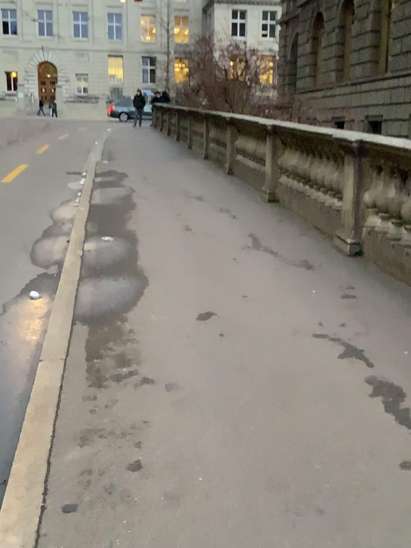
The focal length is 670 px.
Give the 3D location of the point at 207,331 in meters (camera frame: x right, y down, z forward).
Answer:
(0.01, 0.37, 4.25)

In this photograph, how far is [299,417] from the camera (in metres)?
3.16

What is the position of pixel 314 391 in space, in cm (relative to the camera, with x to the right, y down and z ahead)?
(56, 60, 342)

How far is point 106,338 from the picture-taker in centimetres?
418

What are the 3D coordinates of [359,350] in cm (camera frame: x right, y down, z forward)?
(90, 45, 389)

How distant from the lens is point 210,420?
3.15m

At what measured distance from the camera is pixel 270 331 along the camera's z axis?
423 centimetres

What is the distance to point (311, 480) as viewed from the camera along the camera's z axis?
105 inches

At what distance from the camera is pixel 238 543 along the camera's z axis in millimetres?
2301

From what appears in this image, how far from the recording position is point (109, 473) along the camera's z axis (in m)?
2.72

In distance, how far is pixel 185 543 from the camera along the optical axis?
2302 mm

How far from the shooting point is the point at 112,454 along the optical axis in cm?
286
